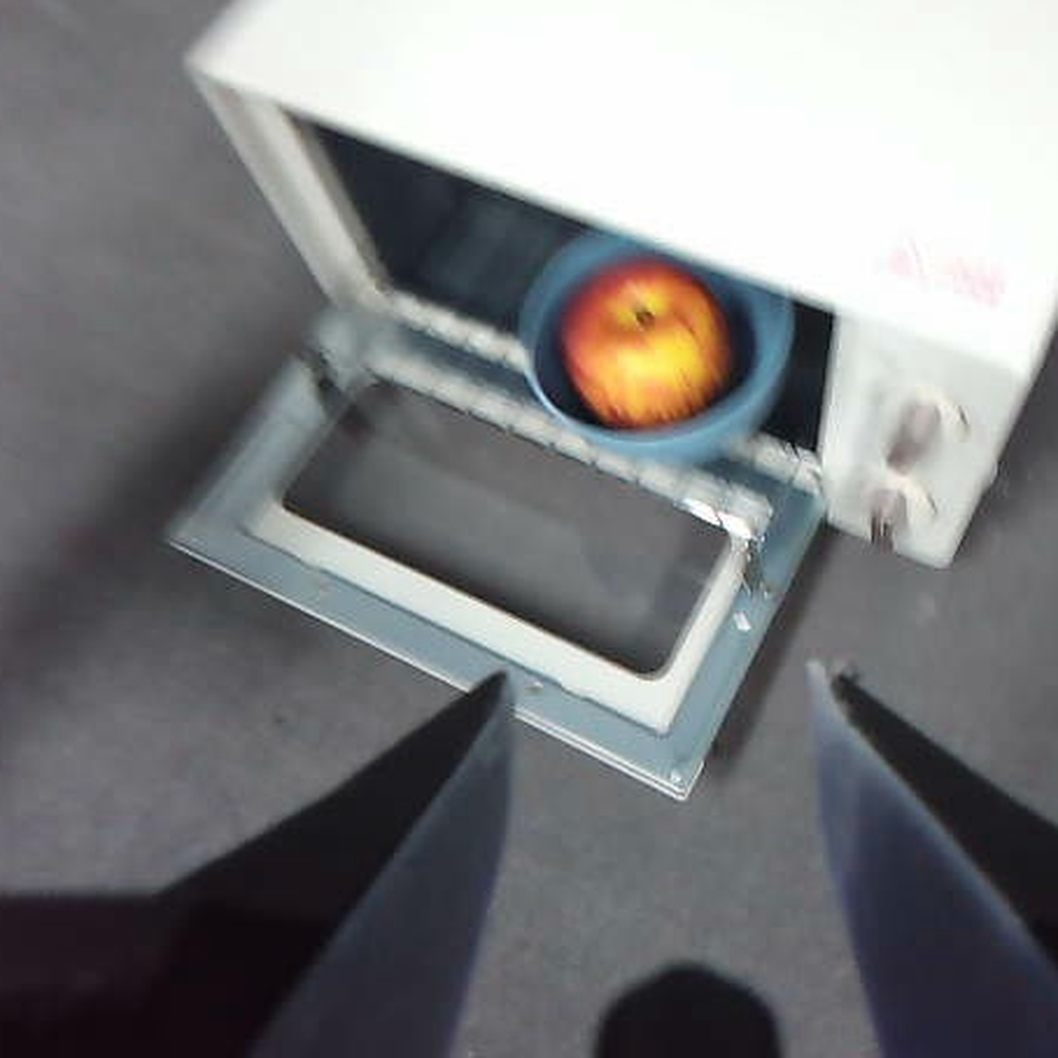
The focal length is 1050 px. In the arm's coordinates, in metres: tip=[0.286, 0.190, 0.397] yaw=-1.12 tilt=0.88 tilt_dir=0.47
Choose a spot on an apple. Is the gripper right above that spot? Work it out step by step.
Apple: pixel (649, 343)
Spot straight below the gripper: (679, 975)
Offset right in the image ≈ -0.013 m
Offset up in the image ≈ 0.232 m
Image right, in the arm's axes = (cos(yaw), sin(yaw)) = (cos(-1.12), sin(-1.12)) = (0.436, -0.900)
Image up, in the arm's axes = (-sin(yaw), cos(yaw)) = (0.900, 0.436)
Move = offset right · image right + offset up · image up = -0.013 · (0.436, -0.900) + 0.232 · (0.900, 0.436) = (0.203, 0.113) m
Target = tip + move = (0.286, 0.190) + (0.203, 0.113) = (0.489, 0.303) m
Length of the move = √(0.203² + 0.113²) = 0.232 m
Lined up (within 0.02 m)? 0.232 ≥ 0.02, so no
